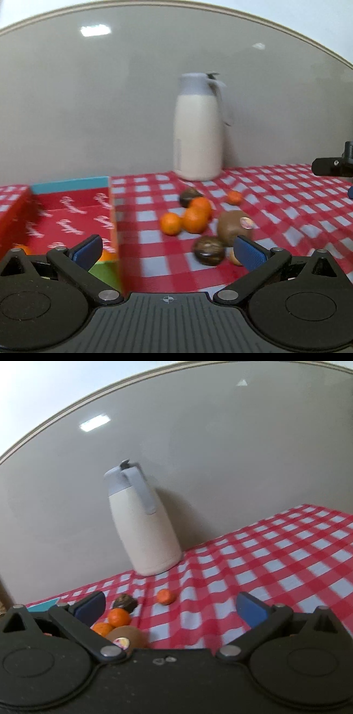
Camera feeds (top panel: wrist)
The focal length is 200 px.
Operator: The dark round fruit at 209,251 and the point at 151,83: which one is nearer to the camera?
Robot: Closer: the dark round fruit at 209,251
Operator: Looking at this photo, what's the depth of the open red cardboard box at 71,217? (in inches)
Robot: Depth: 12.2 in.
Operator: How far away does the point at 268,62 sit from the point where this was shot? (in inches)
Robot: Roughly 21.9 in.
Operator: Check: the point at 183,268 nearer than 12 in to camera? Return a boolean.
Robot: True
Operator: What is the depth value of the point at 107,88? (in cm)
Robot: Roughly 48.9 cm from the viewpoint.
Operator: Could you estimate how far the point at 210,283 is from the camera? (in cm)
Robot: It's roughly 19.3 cm from the lens.
